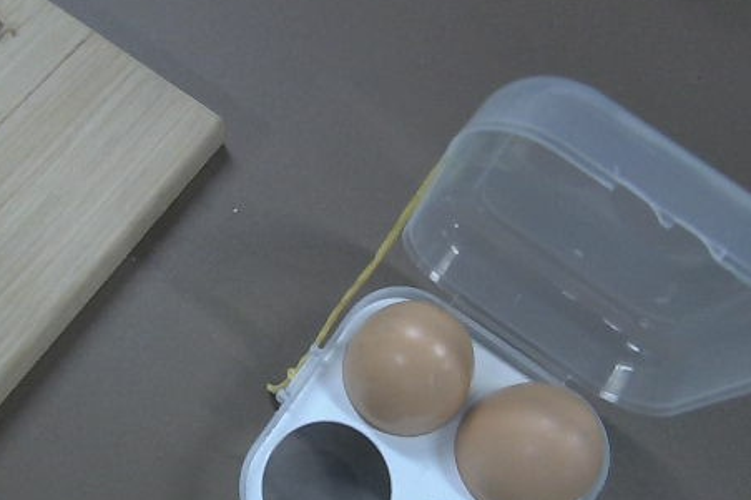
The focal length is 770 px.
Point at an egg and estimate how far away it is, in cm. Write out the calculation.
Pixel: (409, 357)
Edge pixels: (407, 301), (407, 436)
Span in the image = 436 - 301 = 135 px
Actual span ≈ 4.4 cm
Depth = focal length * actual span / span in the image = 770 * 4.4 / 135 = 25.1 cm
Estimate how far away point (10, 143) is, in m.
0.287
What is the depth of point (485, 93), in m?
0.346
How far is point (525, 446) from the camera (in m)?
0.236
